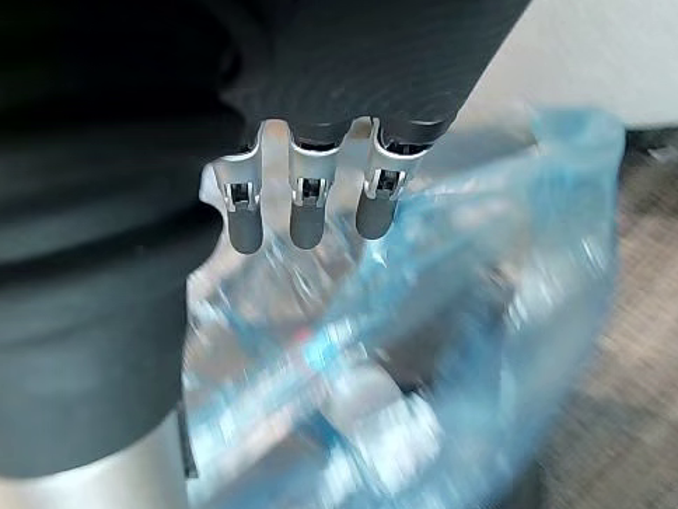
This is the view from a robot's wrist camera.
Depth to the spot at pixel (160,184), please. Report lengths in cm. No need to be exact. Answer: 6 cm
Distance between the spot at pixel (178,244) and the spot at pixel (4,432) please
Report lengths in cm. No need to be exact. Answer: 4 cm
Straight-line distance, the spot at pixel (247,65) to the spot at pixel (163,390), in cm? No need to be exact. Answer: 6 cm
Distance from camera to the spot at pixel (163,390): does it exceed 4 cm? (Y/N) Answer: Y
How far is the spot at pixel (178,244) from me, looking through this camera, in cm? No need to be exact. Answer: 6 cm
